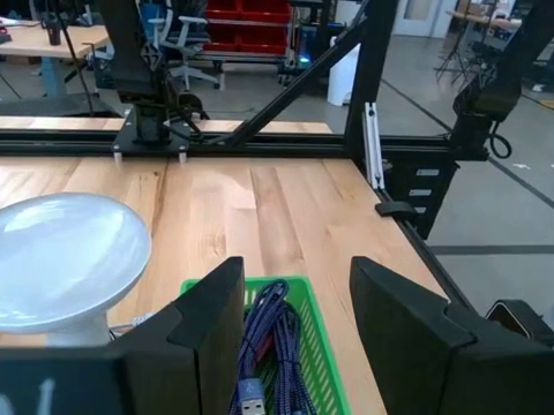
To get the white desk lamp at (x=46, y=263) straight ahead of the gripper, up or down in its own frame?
In the gripper's own frame, the vertical direction toward the white desk lamp at (x=46, y=263) is down.
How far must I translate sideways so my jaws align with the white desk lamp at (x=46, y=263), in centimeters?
Probably 11.7 centimeters to the left.
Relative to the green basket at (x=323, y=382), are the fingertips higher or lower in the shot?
In the shot, the fingertips appear higher than the green basket at (x=323, y=382).
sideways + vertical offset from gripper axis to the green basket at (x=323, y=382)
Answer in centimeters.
Aligning the claw with the green basket at (x=323, y=382) in the tool frame takes 3.2 centimeters to the right and 15.6 centimeters down.
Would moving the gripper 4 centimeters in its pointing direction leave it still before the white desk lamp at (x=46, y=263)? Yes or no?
Yes.
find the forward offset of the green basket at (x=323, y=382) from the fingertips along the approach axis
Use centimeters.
11.8 centimeters ahead.
